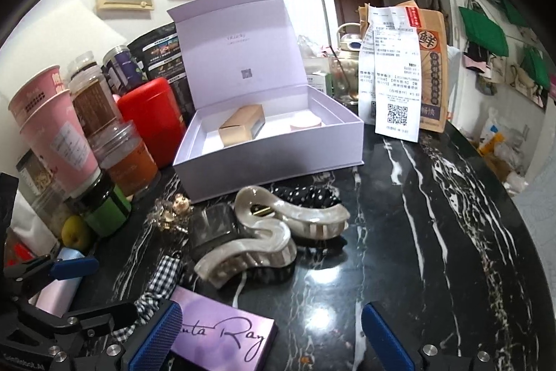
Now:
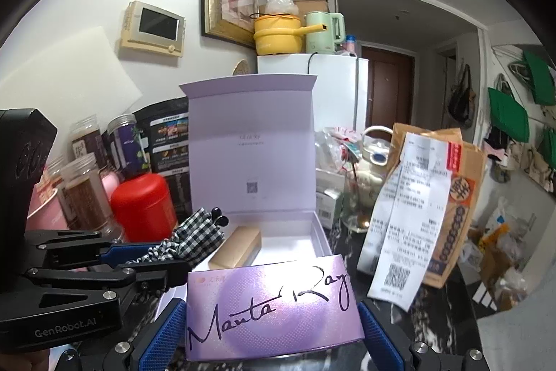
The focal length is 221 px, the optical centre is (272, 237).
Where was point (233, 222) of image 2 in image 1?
[234, 106]
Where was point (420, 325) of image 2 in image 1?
[434, 155]
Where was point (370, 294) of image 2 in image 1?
[377, 132]
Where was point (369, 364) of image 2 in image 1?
[400, 177]
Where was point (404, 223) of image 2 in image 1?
[389, 70]
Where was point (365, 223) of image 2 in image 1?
[357, 96]
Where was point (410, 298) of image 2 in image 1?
[416, 131]
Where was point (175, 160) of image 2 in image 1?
[171, 71]
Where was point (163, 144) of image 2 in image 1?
[157, 61]
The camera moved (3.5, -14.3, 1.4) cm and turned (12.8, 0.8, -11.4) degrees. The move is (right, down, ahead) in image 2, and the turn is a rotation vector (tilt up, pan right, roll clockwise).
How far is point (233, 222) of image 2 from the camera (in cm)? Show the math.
Same point in image 1: (234, 106)
Lens distortion: too large to triangulate
Depth ≈ 39.1 cm
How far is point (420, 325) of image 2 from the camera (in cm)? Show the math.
Same point in image 1: (434, 155)
Lens distortion: too large to triangulate
Depth ≈ 24.9 cm
